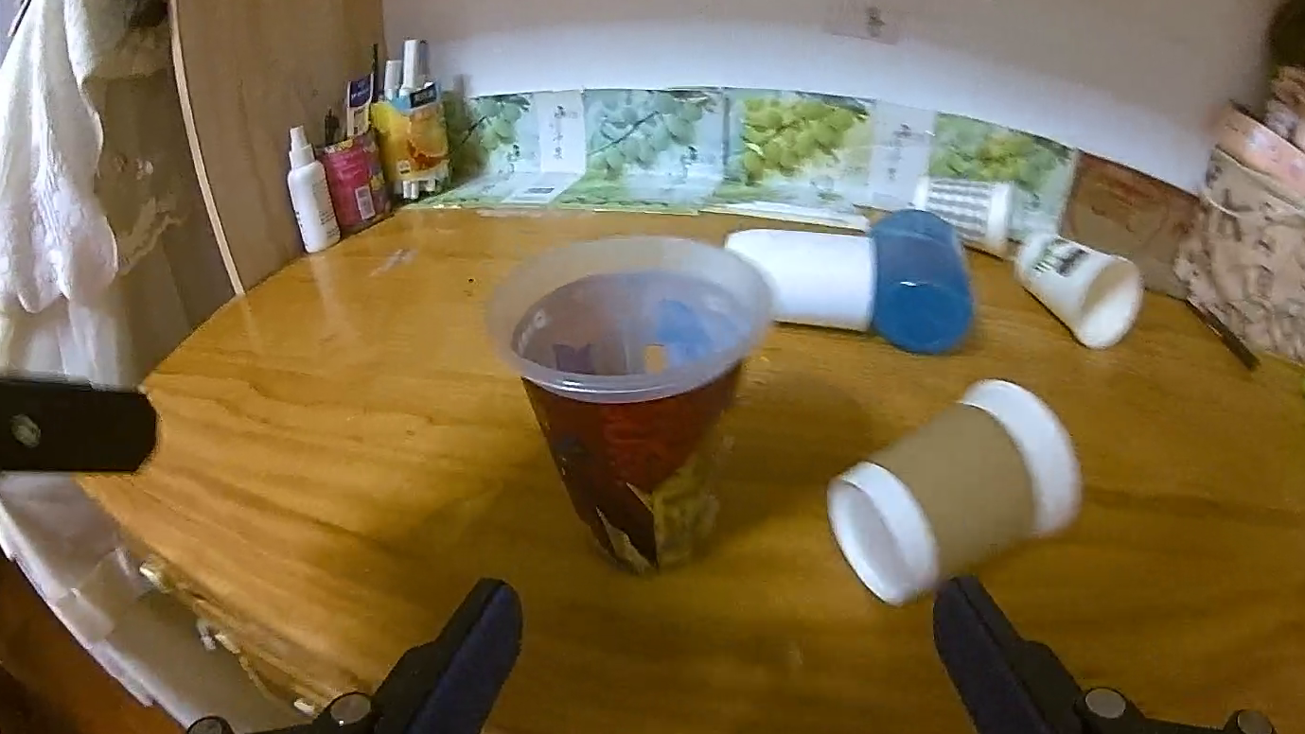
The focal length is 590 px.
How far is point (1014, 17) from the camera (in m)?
0.392
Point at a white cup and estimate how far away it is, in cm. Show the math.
Location: (802, 291)
Edges: (796, 324), (801, 231)
Span in pixels = sqrt((801 - 796)^2 + (324 - 231)^2) = 93 px
Actual span: about 5.7 cm
Depth = focal length * actual span / span in pixels = 590 * 5.7 / 93 = 36.2 cm
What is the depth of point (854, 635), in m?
0.208
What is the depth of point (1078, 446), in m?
0.288
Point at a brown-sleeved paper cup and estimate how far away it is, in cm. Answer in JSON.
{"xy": [959, 490], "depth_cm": 19.8}
